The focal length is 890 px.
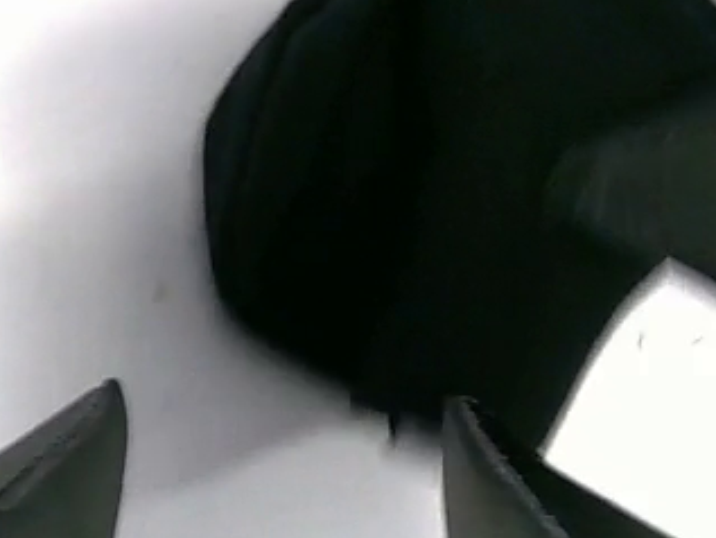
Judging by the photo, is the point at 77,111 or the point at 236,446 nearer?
the point at 77,111

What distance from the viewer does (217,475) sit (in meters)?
0.18

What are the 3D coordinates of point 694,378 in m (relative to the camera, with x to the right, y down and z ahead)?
(0.090, 0.029, 0.239)

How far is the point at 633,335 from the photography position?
0.23 m

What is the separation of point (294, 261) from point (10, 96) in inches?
2.33

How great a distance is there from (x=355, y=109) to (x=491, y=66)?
0.03 metres

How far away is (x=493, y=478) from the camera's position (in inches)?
4.10

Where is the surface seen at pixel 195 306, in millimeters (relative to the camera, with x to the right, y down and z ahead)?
(-33, 8, 177)

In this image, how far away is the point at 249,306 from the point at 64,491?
0.06 meters

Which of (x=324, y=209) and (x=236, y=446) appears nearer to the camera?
(x=324, y=209)

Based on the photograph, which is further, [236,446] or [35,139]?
[236,446]

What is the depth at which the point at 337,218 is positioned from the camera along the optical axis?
0.17 meters

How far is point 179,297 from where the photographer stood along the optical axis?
176 millimetres

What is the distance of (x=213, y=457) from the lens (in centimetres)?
18.3

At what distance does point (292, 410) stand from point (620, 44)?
9.7 centimetres

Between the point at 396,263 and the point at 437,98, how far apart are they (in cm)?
3.1

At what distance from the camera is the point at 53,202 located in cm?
16.3

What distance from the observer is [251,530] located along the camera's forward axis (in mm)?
190

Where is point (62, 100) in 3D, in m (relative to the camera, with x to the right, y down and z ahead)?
(-0.054, -0.031, 0.161)

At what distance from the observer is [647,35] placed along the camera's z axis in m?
0.16

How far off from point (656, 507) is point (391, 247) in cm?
12.5
